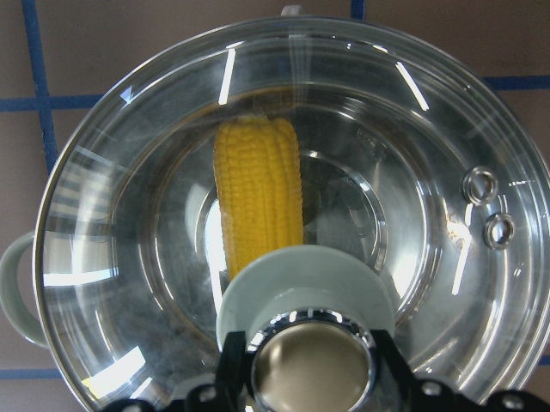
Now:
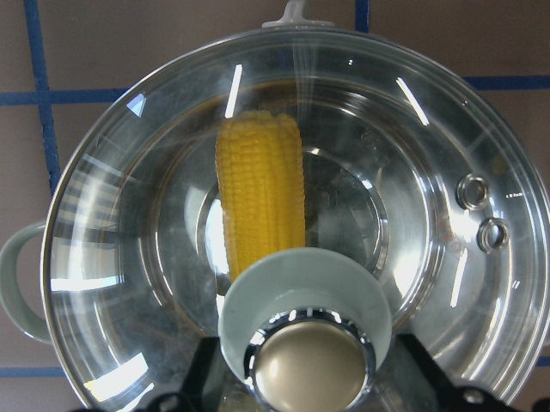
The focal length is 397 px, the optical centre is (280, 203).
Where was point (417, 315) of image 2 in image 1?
[415, 316]
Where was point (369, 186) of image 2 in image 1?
[367, 189]
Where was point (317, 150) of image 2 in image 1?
[315, 153]
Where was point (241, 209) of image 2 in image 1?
[240, 212]
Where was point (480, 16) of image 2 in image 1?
[477, 17]
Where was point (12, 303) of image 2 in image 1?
[14, 308]
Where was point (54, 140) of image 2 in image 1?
[54, 145]
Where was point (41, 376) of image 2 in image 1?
[44, 379]
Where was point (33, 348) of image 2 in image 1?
[36, 351]
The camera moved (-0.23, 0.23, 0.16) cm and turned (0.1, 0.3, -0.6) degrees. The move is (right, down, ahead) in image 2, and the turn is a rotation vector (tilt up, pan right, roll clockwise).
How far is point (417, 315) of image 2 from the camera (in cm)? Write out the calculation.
Match in image 1: (415, 316)
Lens distortion: small
With the camera's turn undone = (415, 316) rotated by (-0.1, -0.3, 0.6) degrees = (412, 318)
Parallax in x = 412 - 417 = -5 px, too small to triangulate
Depth by eye ~ 26.0 cm
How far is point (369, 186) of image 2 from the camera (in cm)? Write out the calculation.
Match in image 1: (367, 189)
Lens distortion: small
With the camera's turn undone = (367, 189) rotated by (-0.1, -0.3, 0.6) degrees = (365, 191)
Parallax in y = 191 - 186 = 5 px, too small to triangulate
Depth by eye ~ 27.7 cm
